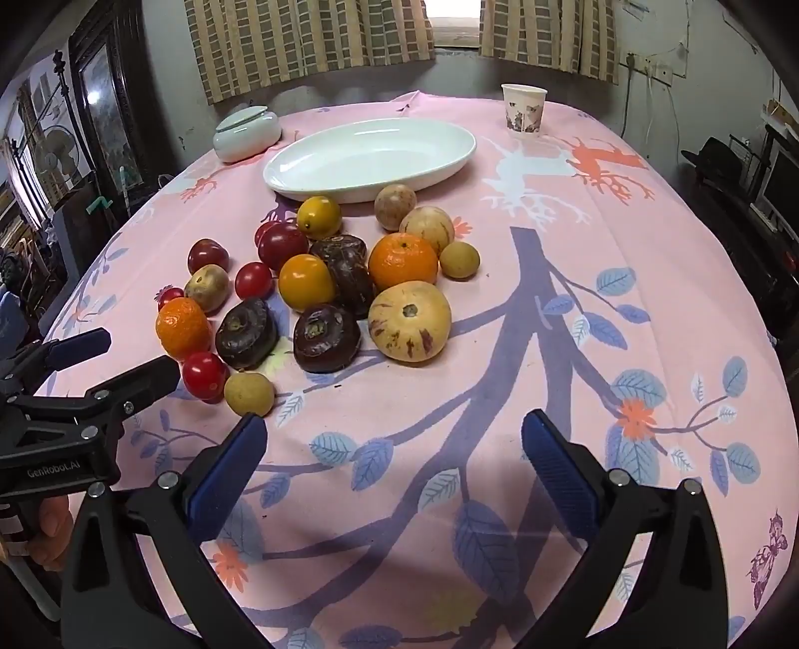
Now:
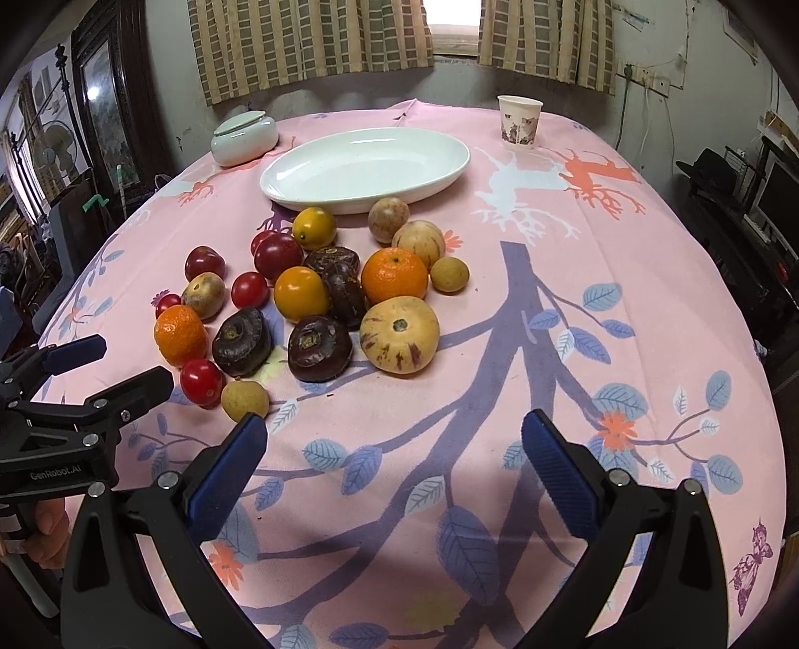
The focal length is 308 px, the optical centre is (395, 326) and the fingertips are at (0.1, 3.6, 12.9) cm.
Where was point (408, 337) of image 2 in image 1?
[419, 323]
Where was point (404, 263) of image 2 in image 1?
[413, 248]
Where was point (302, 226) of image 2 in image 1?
[306, 215]
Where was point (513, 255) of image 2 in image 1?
[523, 240]
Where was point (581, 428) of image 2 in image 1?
[600, 417]
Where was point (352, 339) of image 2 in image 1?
[360, 328]
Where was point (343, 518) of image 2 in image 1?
[353, 516]
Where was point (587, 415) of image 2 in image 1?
[605, 402]
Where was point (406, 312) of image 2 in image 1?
[416, 297]
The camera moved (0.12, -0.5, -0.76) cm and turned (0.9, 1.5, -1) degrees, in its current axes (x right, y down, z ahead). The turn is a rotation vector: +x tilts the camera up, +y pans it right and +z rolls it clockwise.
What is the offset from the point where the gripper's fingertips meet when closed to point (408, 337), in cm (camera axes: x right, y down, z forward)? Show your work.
In image 1: (419, 323)
Lens distortion: small
With the camera's turn undone = (419, 323) rotated by (-0.9, -1.5, 1) degrees = (411, 328)
Disparity in y = 328 - 337 = -9 px, too small to triangulate
Depth ~ 16.5 cm
Right of the camera = (x - centre x) * depth / focal length = (408 - 395) * 16.5 / 308 = 0.7 cm
Down from the camera = (y - centre y) * depth / focal length = (337 - 326) * 16.5 / 308 = 0.6 cm
Offset = (right, down, depth) - fingertips = (0.7, 0.6, 16.5) - (0.1, 3.6, 12.9) = (0.6, -3.0, 3.6) cm
If I closed now, would that point be between the fingertips? no
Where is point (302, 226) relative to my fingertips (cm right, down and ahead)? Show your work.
In image 1: (306, 215)
Lens distortion: small
With the camera's turn undone = (306, 215) rotated by (-0.9, -1.5, 1) degrees = (300, 218)
Disparity in y = 218 - 226 = -8 px, too small to triangulate
Depth ~ 24.0 cm
Right of the camera ~ -7.8 cm
Down from the camera ~ -8.4 cm
Offset = (right, down, depth) - fingertips = (-7.8, -8.4, 24.0) - (0.1, 3.6, 12.9) = (-7.9, -12.0, 11.1) cm
If I closed now, would that point be between the fingertips? no
